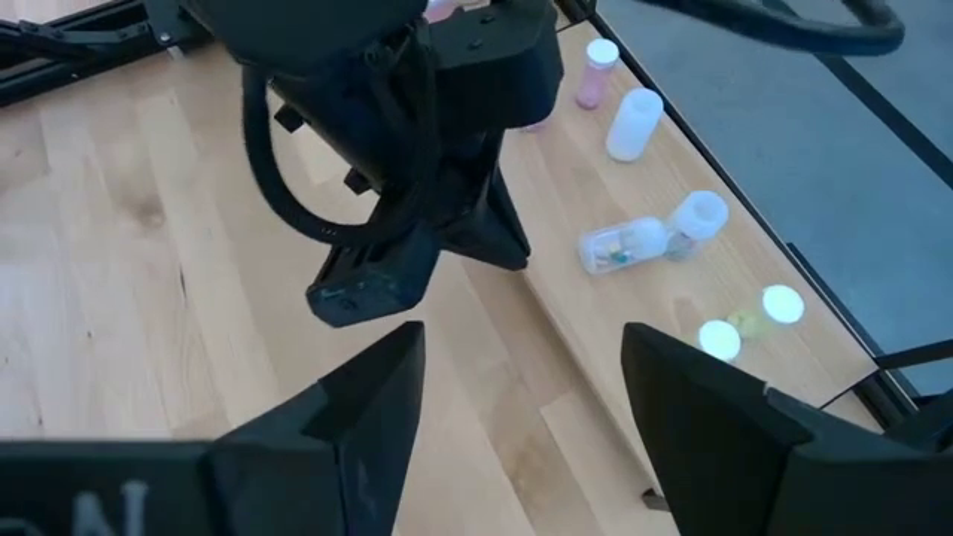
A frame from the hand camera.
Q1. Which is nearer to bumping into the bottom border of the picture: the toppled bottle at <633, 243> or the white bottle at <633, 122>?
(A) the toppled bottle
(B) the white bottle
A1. (A) the toppled bottle

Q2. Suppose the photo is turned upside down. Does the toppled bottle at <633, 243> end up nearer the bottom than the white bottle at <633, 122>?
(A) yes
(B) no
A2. (B) no

